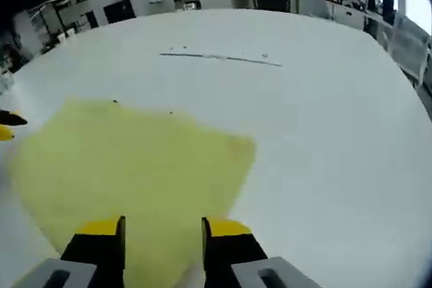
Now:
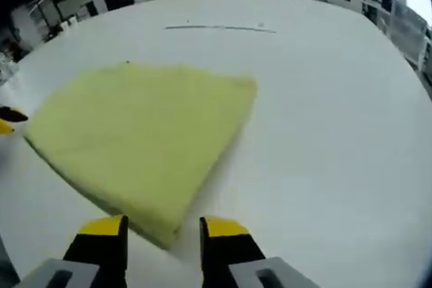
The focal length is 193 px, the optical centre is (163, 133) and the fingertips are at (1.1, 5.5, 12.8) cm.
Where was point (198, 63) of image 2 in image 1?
[191, 109]
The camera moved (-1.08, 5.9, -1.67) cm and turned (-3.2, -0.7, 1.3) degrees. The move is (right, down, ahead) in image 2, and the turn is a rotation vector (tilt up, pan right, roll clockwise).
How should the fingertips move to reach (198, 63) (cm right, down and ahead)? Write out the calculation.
Match in image 1: (191, 109)
Lens distortion: too large to triangulate
Estimated depth ≈ 28.8 cm
Right of the camera ≈ 5.6 cm
Down from the camera ≈ -11.1 cm
From the fingertips = (right, down, depth) − fingertips = (5.6, -11.1, 28.8) − (1.1, 5.5, 12.8) = (4.5, -16.6, 16.0) cm
If I closed now, would that point be between the fingertips? no
